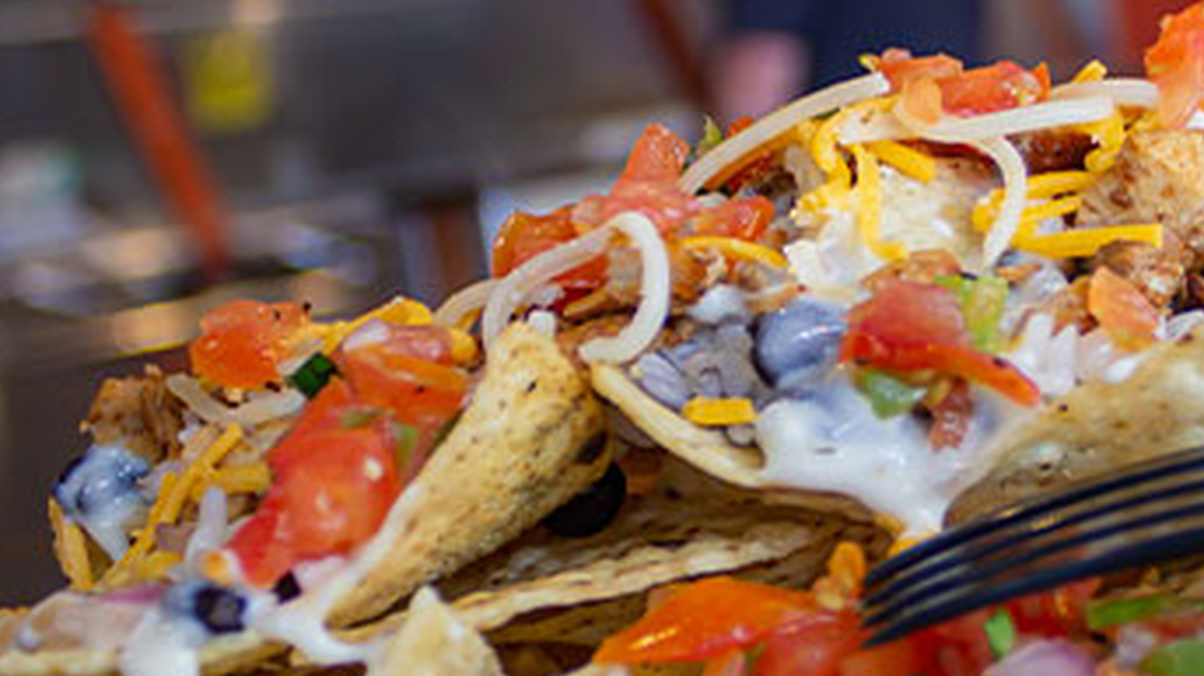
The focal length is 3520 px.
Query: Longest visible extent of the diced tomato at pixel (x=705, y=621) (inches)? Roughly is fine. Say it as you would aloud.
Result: One inch
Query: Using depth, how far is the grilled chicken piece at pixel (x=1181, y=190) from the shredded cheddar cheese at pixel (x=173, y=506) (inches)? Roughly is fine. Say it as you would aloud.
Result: Five inches
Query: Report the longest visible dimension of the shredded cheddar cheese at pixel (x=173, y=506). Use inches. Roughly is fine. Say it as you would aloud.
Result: One inch
